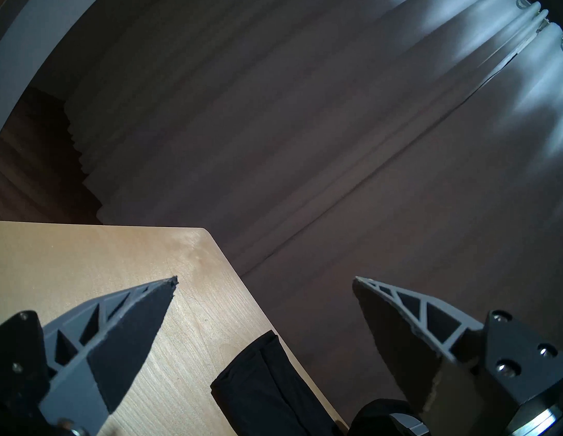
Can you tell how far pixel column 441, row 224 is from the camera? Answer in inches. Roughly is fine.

Roughly 38 in from the viewpoint.

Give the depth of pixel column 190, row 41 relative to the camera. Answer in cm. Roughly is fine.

Roughly 127 cm from the viewpoint.

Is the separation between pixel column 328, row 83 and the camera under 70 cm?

No.

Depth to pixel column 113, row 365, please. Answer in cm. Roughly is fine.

Looks like 6 cm.

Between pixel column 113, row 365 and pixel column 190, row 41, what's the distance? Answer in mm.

About 1647 mm apart.

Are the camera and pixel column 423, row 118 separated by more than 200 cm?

No.

